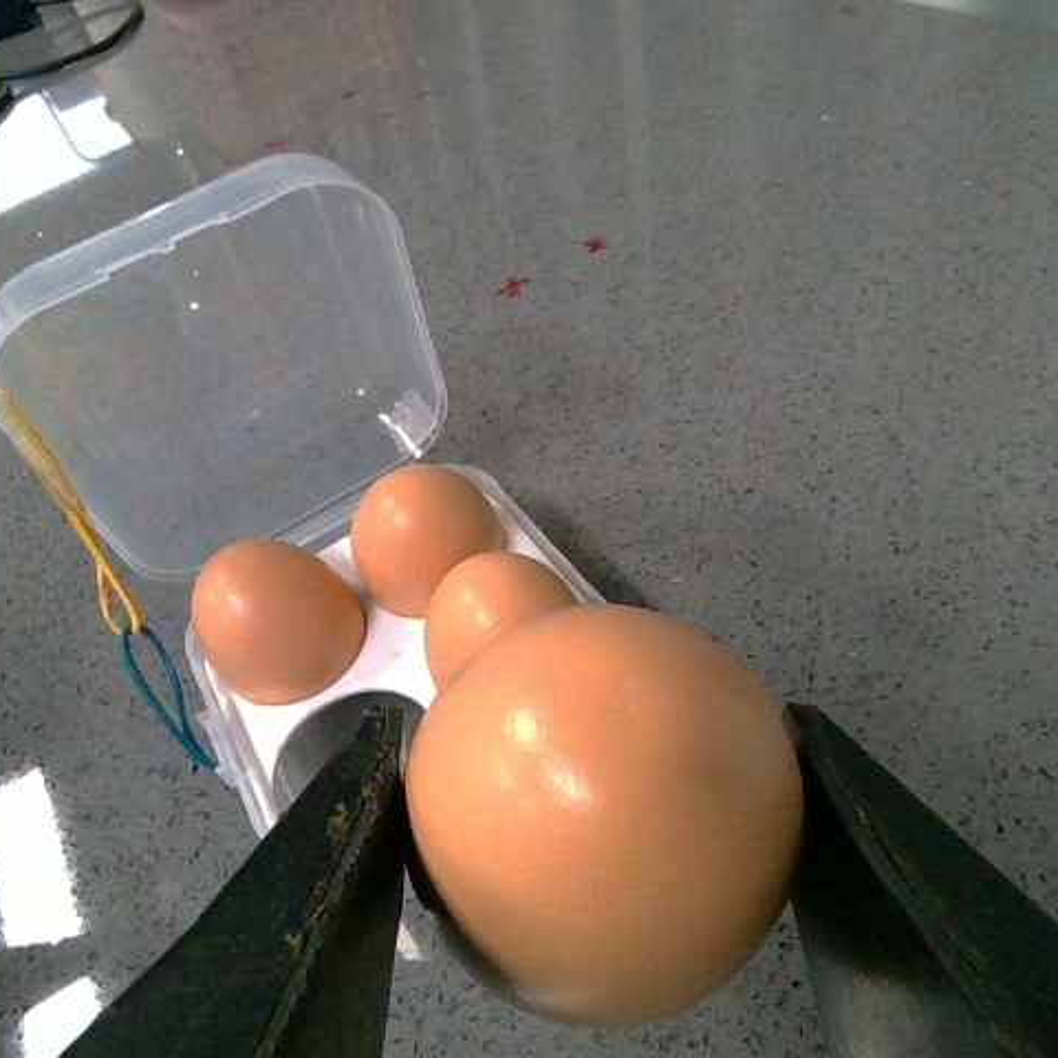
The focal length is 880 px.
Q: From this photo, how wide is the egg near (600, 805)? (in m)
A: 0.038
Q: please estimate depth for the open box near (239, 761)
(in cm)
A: 21.5
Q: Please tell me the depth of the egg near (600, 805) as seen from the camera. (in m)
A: 0.078
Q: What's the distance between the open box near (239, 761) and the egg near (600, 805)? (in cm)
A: 15.9
